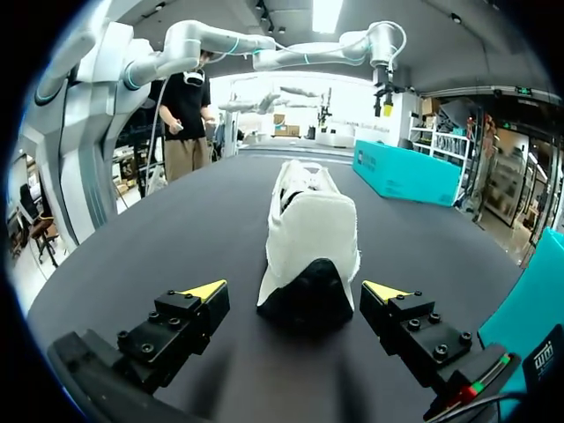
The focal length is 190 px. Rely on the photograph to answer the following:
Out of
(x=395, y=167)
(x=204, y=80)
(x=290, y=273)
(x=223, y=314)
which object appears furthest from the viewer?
(x=204, y=80)

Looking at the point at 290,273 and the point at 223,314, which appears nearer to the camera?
the point at 223,314

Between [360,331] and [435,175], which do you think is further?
[435,175]

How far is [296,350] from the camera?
124mm

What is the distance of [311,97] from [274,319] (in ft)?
6.069

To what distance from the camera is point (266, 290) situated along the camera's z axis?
0.159m

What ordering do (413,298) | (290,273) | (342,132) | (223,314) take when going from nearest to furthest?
1. (413,298)
2. (223,314)
3. (290,273)
4. (342,132)

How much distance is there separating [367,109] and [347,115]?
21.54 inches

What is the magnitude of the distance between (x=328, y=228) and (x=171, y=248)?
0.236 meters

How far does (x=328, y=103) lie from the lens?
1522mm

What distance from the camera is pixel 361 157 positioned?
66.3cm

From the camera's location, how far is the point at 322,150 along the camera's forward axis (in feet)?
4.729

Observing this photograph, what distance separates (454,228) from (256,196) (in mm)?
494

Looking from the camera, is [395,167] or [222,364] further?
[395,167]

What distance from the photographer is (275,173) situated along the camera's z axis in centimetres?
62.8

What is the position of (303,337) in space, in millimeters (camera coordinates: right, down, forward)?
(7, 104, 135)

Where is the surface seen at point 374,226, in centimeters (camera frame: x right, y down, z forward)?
(14.8, 1.7, 32.6)

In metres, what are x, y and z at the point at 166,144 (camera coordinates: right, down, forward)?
(-0.922, -0.520, 1.017)

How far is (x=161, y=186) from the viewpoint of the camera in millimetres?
1608

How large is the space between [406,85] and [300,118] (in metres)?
3.142

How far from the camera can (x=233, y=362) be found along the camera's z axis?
10.7 centimetres

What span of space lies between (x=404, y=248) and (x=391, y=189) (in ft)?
0.840

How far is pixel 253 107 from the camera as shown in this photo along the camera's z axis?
5.576 ft
